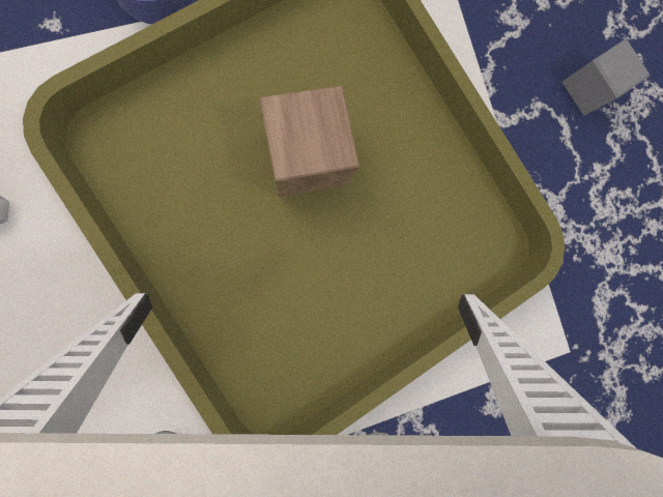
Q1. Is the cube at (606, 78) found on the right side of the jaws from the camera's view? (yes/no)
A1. yes

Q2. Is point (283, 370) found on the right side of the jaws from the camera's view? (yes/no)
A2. no

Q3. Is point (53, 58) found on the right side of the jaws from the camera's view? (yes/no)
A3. no

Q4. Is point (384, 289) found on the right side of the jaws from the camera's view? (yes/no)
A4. yes

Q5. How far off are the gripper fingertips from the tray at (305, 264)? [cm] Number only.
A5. 9.3

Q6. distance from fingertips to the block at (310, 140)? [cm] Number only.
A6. 8.8

